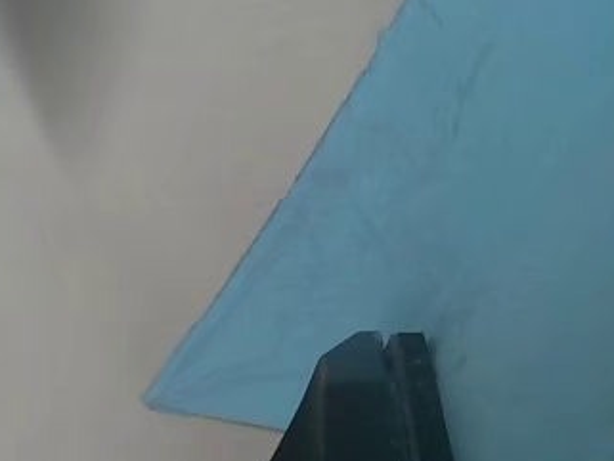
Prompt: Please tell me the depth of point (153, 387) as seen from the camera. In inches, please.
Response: Roughly 5.4 inches.

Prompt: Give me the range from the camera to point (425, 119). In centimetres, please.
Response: 11.6 centimetres.

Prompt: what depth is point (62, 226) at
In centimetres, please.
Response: Somewhere near 17.4 centimetres.

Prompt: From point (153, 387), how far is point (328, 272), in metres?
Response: Best guess: 0.042 metres.

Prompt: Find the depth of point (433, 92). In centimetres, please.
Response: It's about 11.6 centimetres away.

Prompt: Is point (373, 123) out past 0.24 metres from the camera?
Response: No

